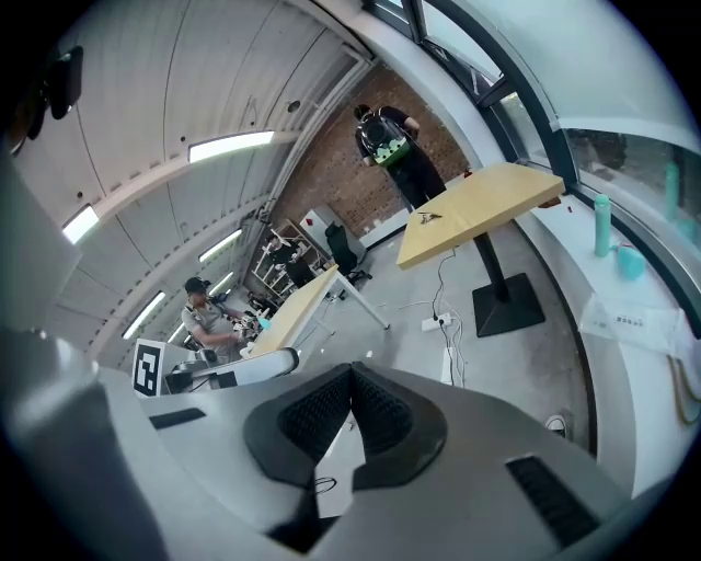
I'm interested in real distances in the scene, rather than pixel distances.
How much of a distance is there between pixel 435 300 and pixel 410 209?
1840 mm

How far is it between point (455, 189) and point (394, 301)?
1216 mm

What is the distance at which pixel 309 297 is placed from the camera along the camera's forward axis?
118.4cm

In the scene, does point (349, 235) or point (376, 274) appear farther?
point (349, 235)

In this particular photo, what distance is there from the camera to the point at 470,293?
3.615 feet

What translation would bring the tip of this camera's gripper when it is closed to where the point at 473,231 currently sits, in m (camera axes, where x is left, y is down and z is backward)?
(-0.371, -0.200, -0.314)

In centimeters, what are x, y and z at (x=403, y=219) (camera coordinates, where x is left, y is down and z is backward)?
(-102.0, -120.9, -309.1)

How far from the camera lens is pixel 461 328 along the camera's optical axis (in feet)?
3.153

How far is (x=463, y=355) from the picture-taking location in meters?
0.823

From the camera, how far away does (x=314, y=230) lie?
334.7 centimetres

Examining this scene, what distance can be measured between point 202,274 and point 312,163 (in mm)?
4327

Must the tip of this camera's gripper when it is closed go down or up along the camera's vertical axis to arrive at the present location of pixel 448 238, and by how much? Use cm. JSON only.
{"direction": "up", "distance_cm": 18.7}

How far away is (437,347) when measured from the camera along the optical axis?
0.993 m

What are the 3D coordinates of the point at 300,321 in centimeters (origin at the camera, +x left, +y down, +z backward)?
(32.5, 25.9, -101.3)

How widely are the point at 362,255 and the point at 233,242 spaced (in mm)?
3820

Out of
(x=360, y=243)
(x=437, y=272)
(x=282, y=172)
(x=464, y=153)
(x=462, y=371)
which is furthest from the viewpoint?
(x=360, y=243)

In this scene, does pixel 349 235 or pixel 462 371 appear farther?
pixel 349 235

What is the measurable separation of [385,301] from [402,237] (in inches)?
65.82

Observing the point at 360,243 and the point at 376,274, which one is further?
the point at 360,243

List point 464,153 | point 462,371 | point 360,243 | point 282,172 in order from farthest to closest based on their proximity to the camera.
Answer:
point 360,243
point 282,172
point 464,153
point 462,371

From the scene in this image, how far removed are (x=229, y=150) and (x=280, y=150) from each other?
1741 mm

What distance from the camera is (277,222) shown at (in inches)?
175.20

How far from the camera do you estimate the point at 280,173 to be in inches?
113.39

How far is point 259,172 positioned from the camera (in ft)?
9.213

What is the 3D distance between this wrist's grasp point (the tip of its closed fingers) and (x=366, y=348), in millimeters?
1512

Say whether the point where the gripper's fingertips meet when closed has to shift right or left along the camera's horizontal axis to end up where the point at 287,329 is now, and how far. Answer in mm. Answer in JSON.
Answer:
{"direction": "left", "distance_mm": 403}

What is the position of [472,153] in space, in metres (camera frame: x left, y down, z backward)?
(-1.332, -1.403, -1.322)
